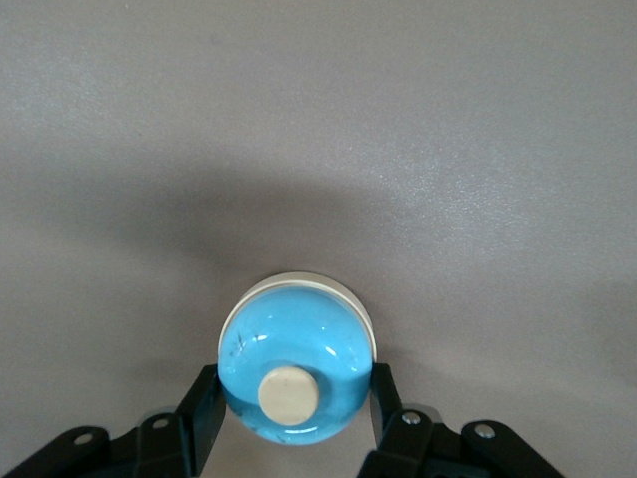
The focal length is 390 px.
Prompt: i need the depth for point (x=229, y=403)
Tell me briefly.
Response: Estimated at 5.5in.

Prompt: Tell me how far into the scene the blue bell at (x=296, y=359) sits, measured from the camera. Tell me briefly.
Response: Around 5.0in.

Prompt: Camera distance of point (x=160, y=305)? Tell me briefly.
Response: I'd estimate 6.5in.

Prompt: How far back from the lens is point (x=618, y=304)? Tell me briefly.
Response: Around 6.2in.

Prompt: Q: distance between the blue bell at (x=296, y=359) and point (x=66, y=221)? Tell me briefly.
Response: That's roughly 4.5in.

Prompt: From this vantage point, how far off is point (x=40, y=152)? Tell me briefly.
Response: Close to 6.3in.

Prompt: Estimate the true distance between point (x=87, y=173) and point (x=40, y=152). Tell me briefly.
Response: The distance is about 0.8in.

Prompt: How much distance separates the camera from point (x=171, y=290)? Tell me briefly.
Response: That's 6.5in.

